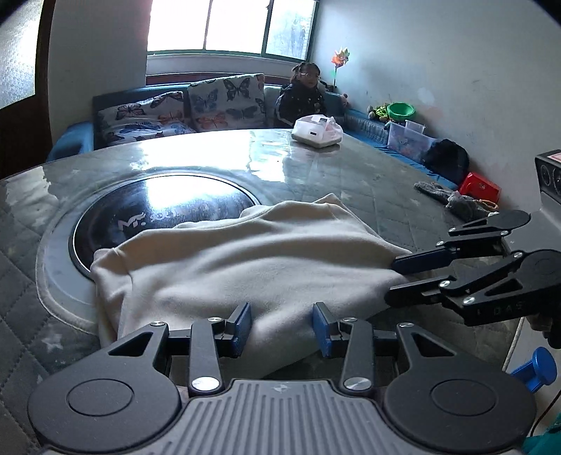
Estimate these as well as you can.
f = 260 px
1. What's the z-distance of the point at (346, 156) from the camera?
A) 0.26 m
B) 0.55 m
B)
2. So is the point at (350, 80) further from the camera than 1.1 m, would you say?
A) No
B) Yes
B)
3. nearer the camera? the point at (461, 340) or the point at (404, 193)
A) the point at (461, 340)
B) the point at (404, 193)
A)
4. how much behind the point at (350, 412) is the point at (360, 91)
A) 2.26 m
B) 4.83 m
A)
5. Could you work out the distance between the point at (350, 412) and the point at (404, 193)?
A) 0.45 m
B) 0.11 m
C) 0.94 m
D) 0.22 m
A)
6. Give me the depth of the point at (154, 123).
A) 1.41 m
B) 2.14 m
A)
